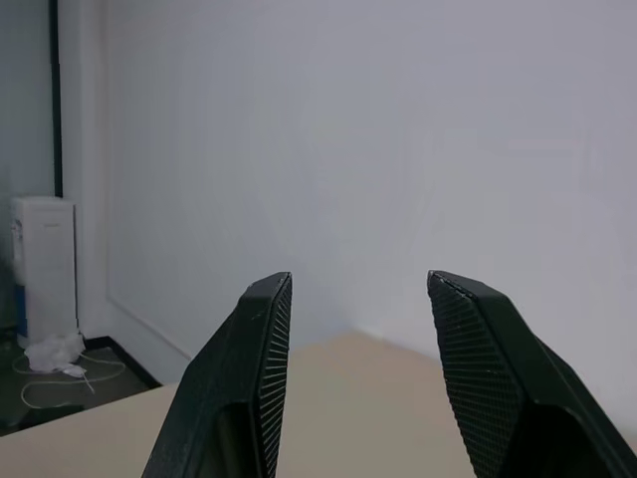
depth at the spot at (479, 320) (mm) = 72
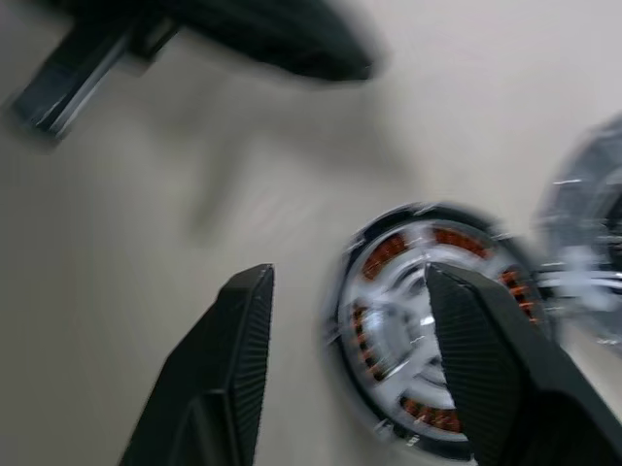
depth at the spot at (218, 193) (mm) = 166
